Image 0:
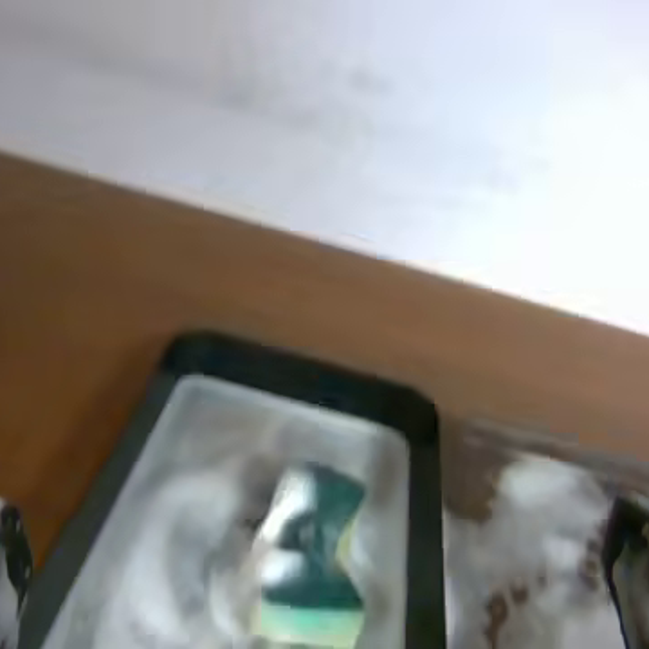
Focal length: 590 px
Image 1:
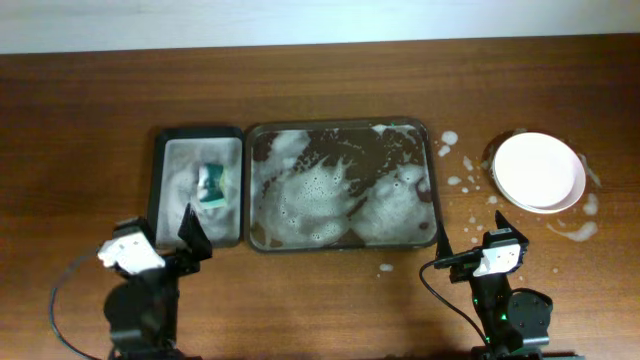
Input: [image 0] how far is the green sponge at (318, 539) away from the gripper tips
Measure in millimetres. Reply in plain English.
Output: Distance is 224 millimetres.
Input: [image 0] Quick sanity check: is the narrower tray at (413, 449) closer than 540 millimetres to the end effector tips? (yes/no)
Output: Yes.
